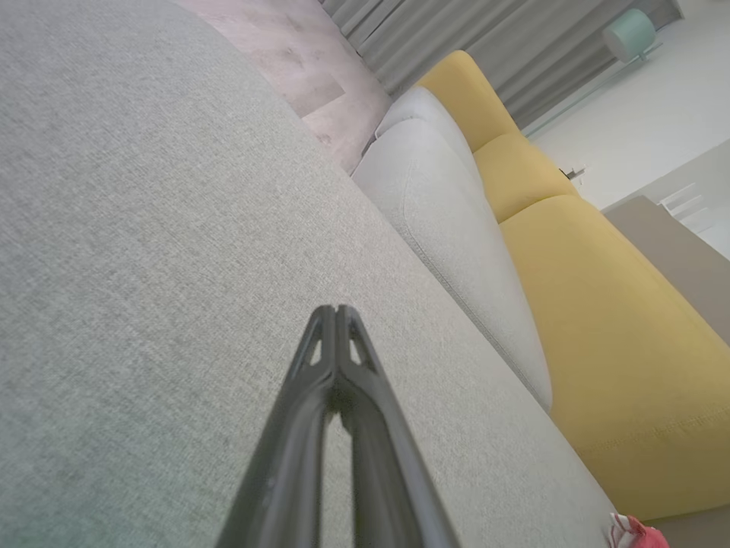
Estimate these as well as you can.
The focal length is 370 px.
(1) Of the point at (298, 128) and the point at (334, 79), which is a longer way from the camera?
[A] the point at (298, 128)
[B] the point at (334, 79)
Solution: [B] the point at (334, 79)
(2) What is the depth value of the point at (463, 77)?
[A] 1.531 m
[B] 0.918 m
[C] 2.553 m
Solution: [C] 2.553 m
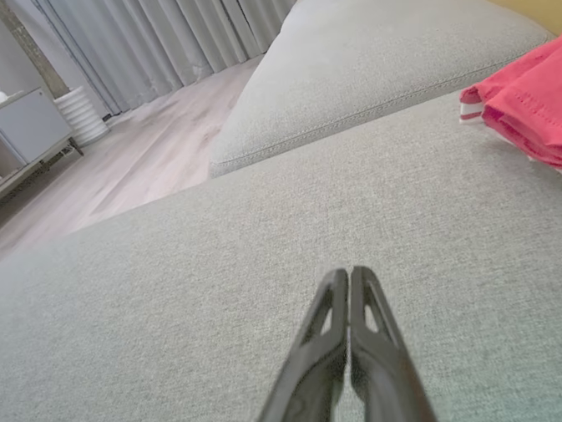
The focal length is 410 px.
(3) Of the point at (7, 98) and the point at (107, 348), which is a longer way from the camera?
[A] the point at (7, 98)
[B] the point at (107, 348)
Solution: [A] the point at (7, 98)
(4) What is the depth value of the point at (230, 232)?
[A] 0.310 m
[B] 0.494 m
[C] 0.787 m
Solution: [A] 0.310 m
